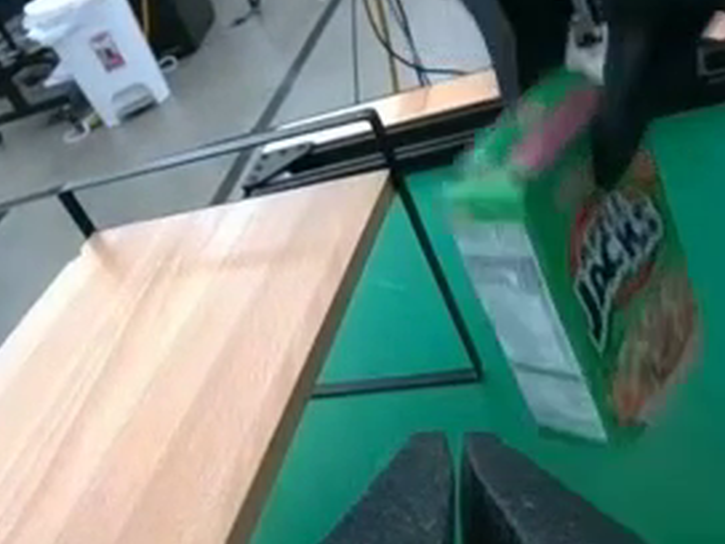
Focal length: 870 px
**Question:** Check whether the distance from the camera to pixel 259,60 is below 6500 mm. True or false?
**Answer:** True.

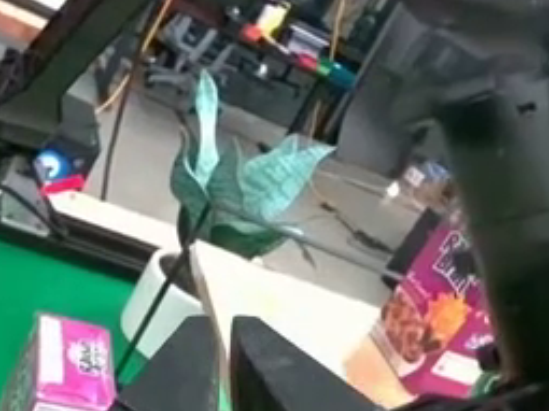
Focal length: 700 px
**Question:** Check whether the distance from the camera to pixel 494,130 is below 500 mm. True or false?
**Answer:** True.

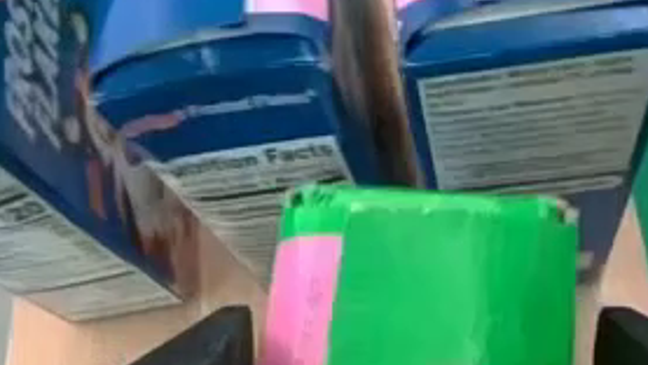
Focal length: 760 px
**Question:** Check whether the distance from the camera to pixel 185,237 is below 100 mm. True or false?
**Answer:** False.

